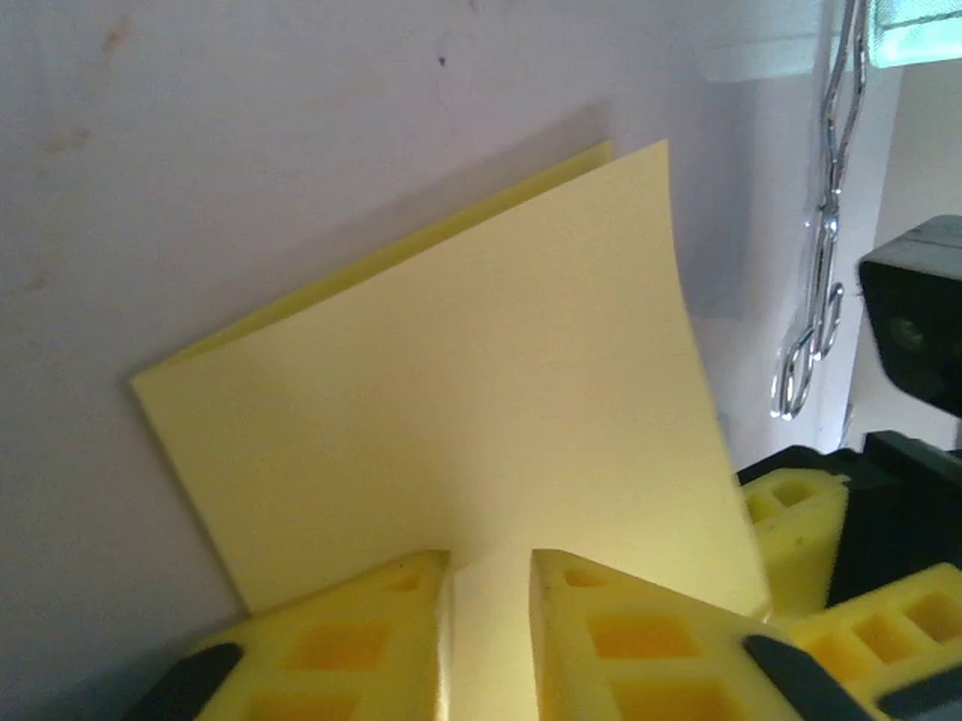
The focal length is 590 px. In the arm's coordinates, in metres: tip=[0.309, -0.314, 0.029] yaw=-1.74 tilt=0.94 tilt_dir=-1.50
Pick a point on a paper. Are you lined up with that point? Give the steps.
Paper: pixel (496, 398)
Where the gripper would land if lowered vertically: (459, 565)
Gap right in the image ≈ 0.011 m
Gap up in the image ≈ 0.026 m
Image right, in the arm's axes = (cos(yaw), sin(yaw)) = (cos(-1.74), sin(-1.74)) = (-0.168, -0.986)
Image up, in the arm's axes = (-sin(yaw), cos(yaw)) = (0.986, -0.168)
Move = gap right * image right + gap up * image up = 0.011 * (-0.168, -0.986) + 0.026 * (0.986, -0.168) = (0.024, -0.015) m
New position = tip + move = (0.309, -0.314) + (0.024, -0.015) = (0.333, -0.329) m
Distance to move = sqrt(0.024^2 + (-0.015)^2) = 0.028 m
Lined up (within 0.02 m)? 0.028 >= 0.02, so no
